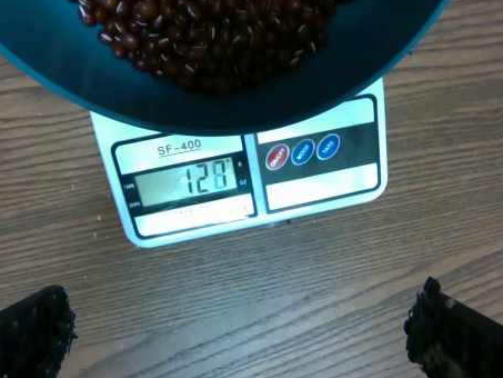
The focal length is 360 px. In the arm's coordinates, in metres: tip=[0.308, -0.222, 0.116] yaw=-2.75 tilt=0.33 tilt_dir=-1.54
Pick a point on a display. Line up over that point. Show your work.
Display: pixel (201, 178)
Spot straight below the gripper: (224, 211)
Error right in the image: about -0.013 m
Error up in the image: about 0.019 m
Image right, in the arm's axes = (cos(yaw), sin(yaw)) = (cos(-2.75), sin(-2.75)) = (-0.924, -0.382)
Image up, in the arm's axes = (-sin(yaw), cos(yaw)) = (0.382, -0.924)
Move = error right * image right + error up * image up = -0.013 * (-0.924, -0.382) + 0.019 * (0.382, -0.924) = (0.019, -0.013) m
Target = tip + move = (0.308, -0.222) + (0.019, -0.013) = (0.327, -0.235) m
Length of the move = sqrt(0.019^2 + (-0.013)^2) = 0.023 m
Lined up already (within 0.02 m)? 0.023 >= 0.02, so no
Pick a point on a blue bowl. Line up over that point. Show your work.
Blue bowl: pixel (19, 11)
Spot straight below the gripper: (224, 211)
Error right in the image: about -0.071 m
Error up in the image: about 0.083 m
Image right, in the arm's axes = (cos(yaw), sin(yaw)) = (cos(-2.75), sin(-2.75)) = (-0.924, -0.382)
Image up, in the arm's axes = (-sin(yaw), cos(yaw)) = (0.382, -0.924)
Move = error right * image right + error up * image up = -0.071 * (-0.924, -0.382) + 0.083 * (0.382, -0.924) = (0.097, -0.050) m
Target = tip + move = (0.308, -0.222) + (0.097, -0.050) = (0.405, -0.272) m
Length of the move = sqrt(0.097^2 + (-0.050)^2) = 0.109 m
Lined up already (within 0.02 m)? 0.109 >= 0.02, so no
